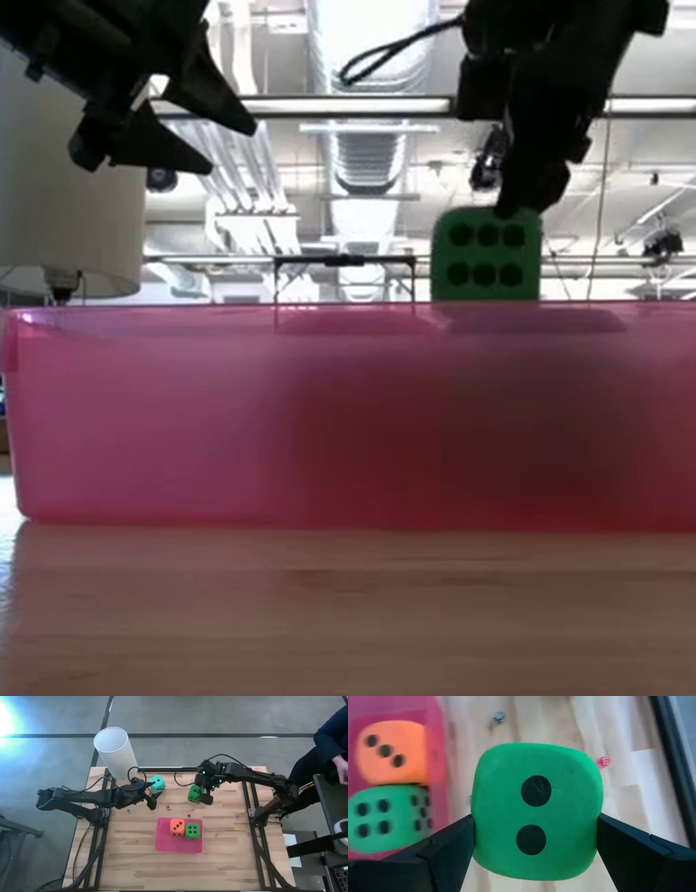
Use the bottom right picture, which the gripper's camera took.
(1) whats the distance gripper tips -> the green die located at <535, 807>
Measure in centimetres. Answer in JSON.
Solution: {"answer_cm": 1.5}
